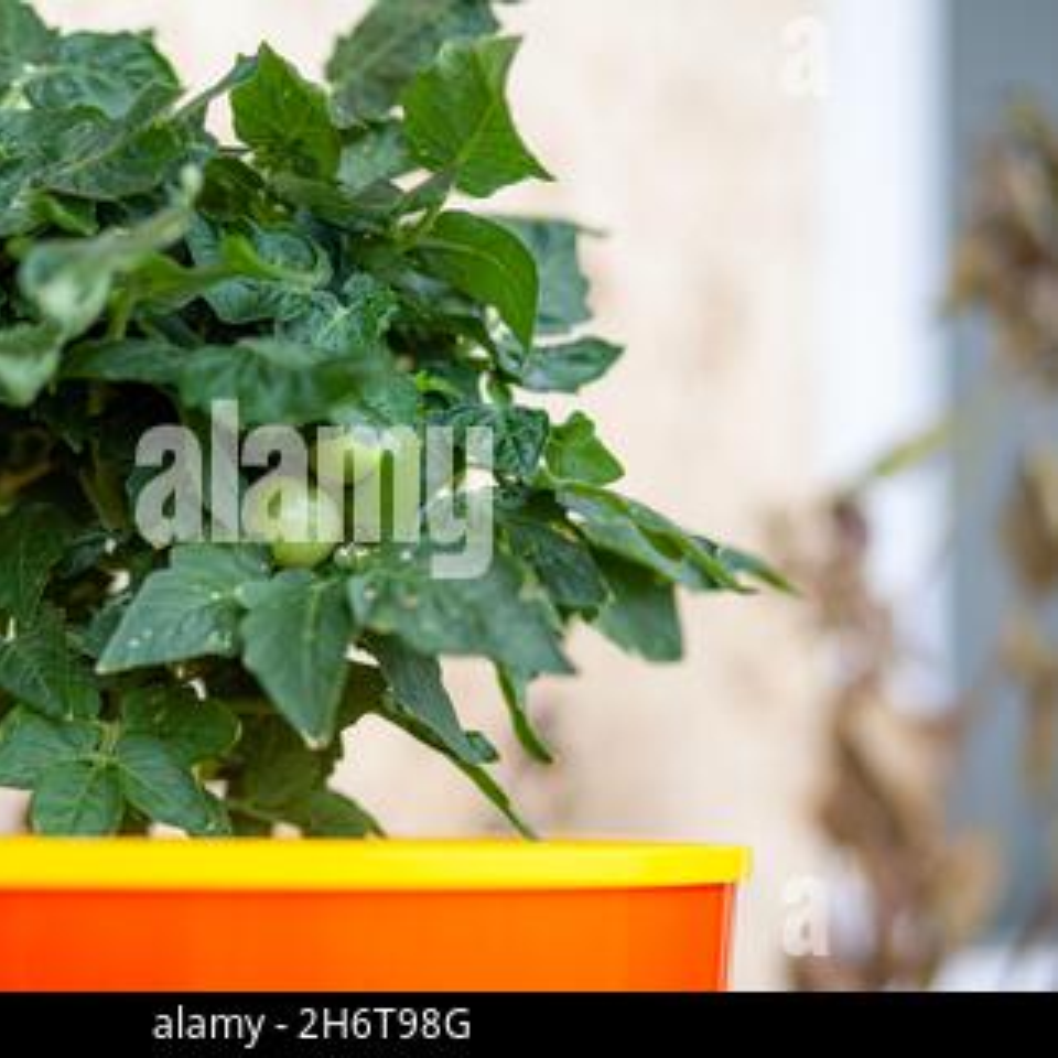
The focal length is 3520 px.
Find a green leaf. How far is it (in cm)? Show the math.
Position in the image: (457, 610)
Edges: (352, 580), (557, 636)
Size in the image = √((557 − 352)² + (636 − 580)²) = 213 px
Real size ≈ 5.0 cm
Distance from the camera = focal length × real size ÷ size in the image = 3520 × 5.0 ÷ 213 = 82.6 cm
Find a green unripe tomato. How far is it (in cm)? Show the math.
Position in the image: (295, 520)
Edges: (256, 487), (332, 550)
Size in the image = √((332 − 256)² + (550 − 487)²) = 99 px
Real size ≈ 2.5 cm
Distance from the camera = focal length × real size ÷ size in the image = 3520 × 2.5 ÷ 99 = 88.9 cm
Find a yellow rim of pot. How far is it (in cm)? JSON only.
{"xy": [180, 867], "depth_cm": 82.7}
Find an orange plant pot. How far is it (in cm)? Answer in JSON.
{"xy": [173, 920], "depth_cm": 83.0}
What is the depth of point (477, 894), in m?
0.849
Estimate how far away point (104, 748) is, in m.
0.909
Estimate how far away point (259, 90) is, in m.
0.938
